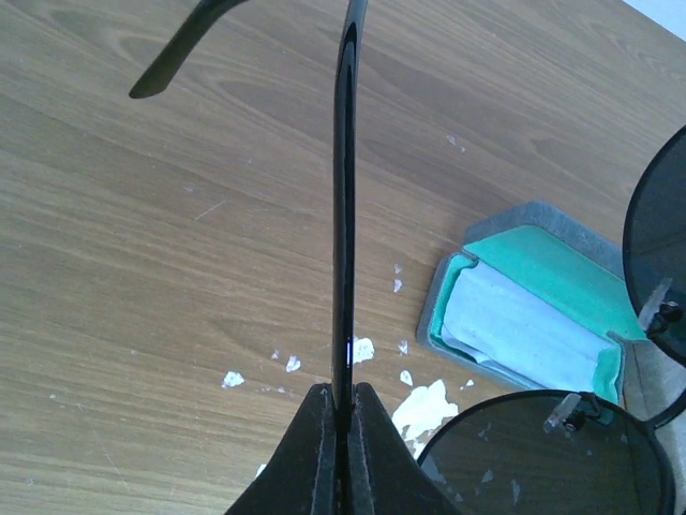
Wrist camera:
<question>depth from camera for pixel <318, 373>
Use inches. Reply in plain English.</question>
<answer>Pixel <318, 373> appears at a camera distance of 9.5 inches.</answer>
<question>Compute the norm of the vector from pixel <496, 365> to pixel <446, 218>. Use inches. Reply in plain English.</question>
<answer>The vector from pixel <496, 365> to pixel <446, 218> has a length of 4.1 inches.</answer>
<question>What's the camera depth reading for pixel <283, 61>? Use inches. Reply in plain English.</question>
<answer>The camera is separated from pixel <283, 61> by 11.0 inches.</answer>
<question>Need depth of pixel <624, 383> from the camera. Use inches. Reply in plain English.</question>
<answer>The distance from the camera to pixel <624, 383> is 12.4 inches.</answer>
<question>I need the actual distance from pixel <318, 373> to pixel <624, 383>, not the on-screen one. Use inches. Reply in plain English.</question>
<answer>Measured point to point, pixel <318, 373> and pixel <624, 383> are 9.5 inches apart.</answer>
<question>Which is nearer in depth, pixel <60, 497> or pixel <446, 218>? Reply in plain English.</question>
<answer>Of pixel <446, 218> and pixel <60, 497>, the one nearer the lens is pixel <60, 497>.</answer>
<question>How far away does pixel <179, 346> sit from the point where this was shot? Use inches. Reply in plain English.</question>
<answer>Pixel <179, 346> appears at a camera distance of 8.6 inches.</answer>
